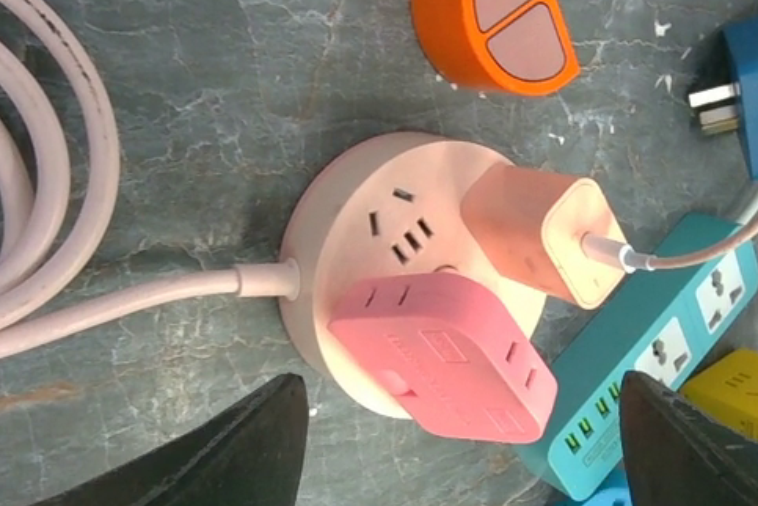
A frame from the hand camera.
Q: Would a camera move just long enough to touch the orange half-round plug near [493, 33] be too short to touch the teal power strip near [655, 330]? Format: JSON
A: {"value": "yes"}
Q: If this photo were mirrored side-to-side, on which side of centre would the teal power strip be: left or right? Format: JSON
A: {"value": "left"}
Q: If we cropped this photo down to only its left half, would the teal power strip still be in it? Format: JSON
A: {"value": "no"}
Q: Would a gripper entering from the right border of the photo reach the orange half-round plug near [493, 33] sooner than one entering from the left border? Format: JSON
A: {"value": "yes"}
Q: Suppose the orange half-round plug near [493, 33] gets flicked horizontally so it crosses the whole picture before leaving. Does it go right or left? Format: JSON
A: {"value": "left"}
